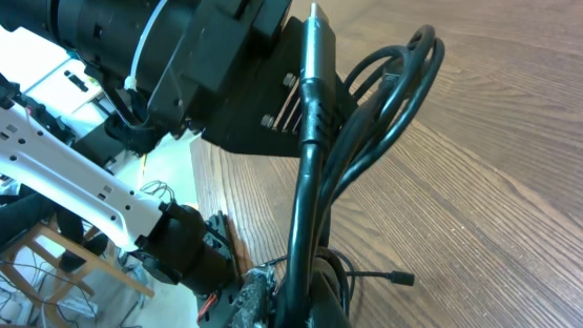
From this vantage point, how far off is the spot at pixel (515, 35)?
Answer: around 56.1 centimeters
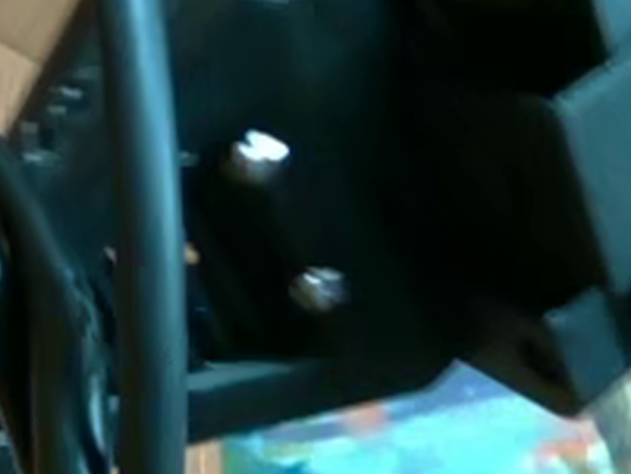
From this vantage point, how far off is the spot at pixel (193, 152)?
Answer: around 12.6 centimeters
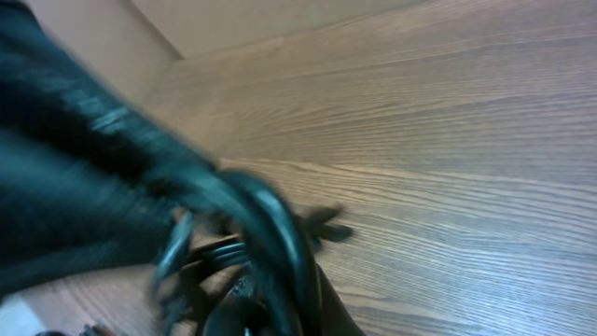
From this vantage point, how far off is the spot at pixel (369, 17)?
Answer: around 63.2 centimeters
